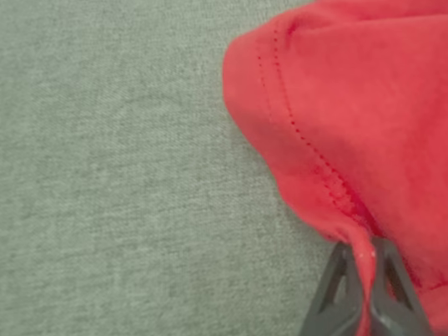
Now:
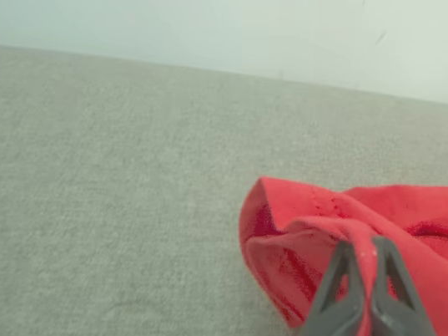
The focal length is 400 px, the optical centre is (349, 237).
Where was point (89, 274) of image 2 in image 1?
[92, 77]
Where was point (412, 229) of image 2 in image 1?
out of view
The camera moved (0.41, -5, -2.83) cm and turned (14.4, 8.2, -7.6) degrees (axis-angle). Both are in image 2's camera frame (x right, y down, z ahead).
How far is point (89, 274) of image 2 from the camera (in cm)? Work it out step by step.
Match in image 1: (92, 77)
Lens distortion: too large to triangulate
Estimated depth ~ 16.2 cm
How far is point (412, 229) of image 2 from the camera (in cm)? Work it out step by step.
Match in image 1: out of view, so can't triangulate
Estimated depth ~ 18.3 cm
